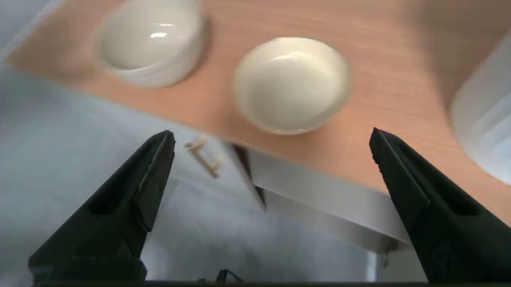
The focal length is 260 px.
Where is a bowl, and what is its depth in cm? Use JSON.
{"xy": [291, 84], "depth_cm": 35.0}
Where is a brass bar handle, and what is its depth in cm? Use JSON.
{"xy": [194, 148], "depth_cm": 44.5}
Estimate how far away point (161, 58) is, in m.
0.402
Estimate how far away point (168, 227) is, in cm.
111.2
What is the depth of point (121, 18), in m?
0.374
